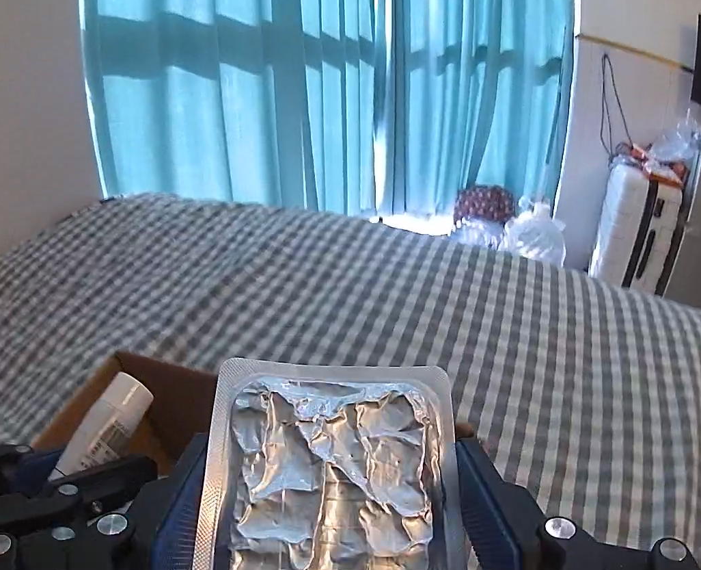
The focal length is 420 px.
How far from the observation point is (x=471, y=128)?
198.4cm

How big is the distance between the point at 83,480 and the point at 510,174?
2.199 meters

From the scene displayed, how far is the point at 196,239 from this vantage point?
1.796 ft

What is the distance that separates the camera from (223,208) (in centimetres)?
62.2

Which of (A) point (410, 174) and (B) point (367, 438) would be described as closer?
(B) point (367, 438)

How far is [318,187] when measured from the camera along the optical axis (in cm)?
158.2

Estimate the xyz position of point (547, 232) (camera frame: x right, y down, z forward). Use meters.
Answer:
(0.692, -0.199, 1.369)

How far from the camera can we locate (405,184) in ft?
7.182

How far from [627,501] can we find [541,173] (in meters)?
1.994

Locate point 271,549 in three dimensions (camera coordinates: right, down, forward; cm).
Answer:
(-1.8, 6.2, 8.4)

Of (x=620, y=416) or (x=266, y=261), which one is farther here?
(x=266, y=261)

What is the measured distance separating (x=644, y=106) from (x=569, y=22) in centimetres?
51.0

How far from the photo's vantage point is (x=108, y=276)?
47.2 centimetres

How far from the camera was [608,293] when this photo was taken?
0.400 m

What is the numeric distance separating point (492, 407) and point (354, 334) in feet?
0.440

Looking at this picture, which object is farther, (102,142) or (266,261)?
(102,142)

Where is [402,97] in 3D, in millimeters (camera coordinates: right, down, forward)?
(263, -941, 1959)

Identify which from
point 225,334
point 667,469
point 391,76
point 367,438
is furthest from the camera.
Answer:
point 391,76

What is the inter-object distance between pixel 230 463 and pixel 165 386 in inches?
5.63

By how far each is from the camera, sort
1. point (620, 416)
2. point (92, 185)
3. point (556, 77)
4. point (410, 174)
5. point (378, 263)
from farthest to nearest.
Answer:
point (410, 174), point (556, 77), point (92, 185), point (378, 263), point (620, 416)

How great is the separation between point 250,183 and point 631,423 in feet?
3.787

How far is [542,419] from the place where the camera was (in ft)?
0.936

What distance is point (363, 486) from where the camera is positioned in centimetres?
9.8
